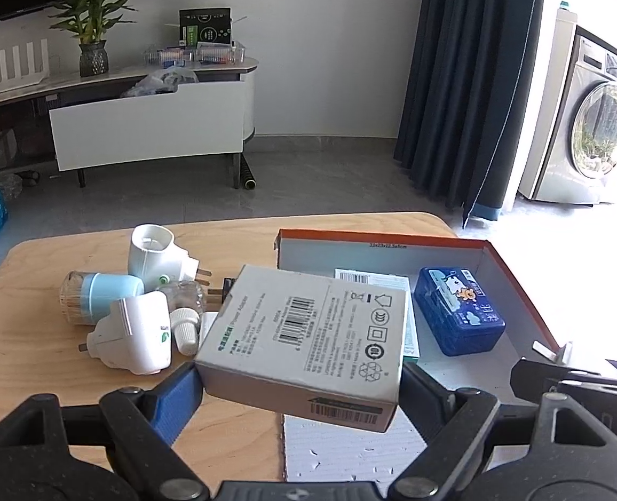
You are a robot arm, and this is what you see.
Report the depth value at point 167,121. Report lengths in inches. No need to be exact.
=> 42 in or so.
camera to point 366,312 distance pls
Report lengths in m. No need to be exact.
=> Somewhere near 0.15 m.
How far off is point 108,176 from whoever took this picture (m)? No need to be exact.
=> Around 1.40 m.
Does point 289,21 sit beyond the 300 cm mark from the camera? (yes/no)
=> no
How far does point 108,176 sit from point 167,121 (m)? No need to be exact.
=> Just about 0.50 m.
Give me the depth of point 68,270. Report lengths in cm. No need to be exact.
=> The depth is 37 cm.
